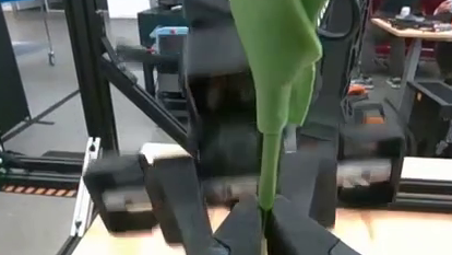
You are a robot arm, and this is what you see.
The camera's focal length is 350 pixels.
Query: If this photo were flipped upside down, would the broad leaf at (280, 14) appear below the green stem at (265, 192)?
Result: yes
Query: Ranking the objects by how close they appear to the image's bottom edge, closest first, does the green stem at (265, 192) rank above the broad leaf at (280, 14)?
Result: yes
